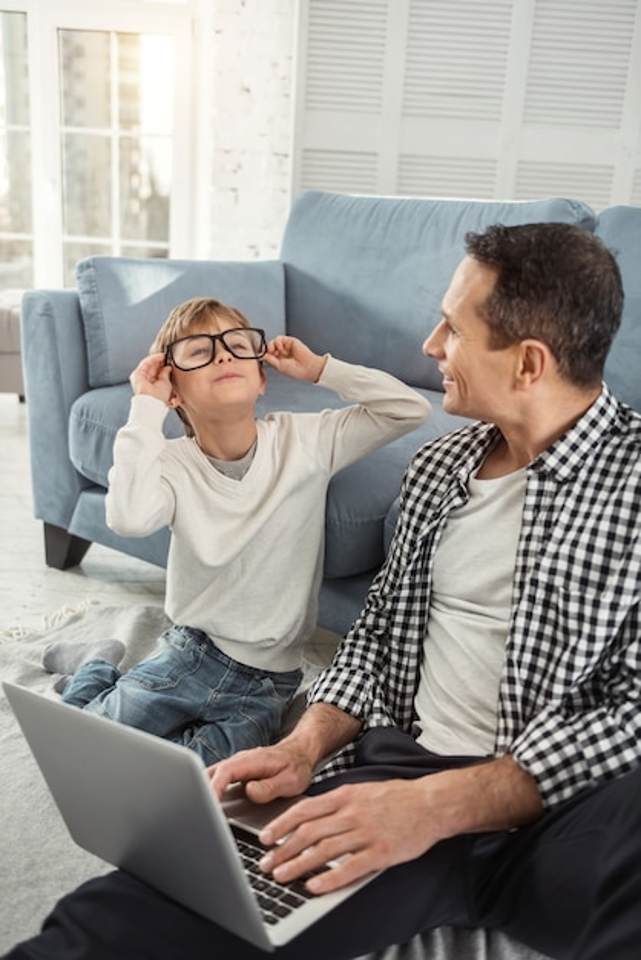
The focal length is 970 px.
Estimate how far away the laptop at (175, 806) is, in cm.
87.4
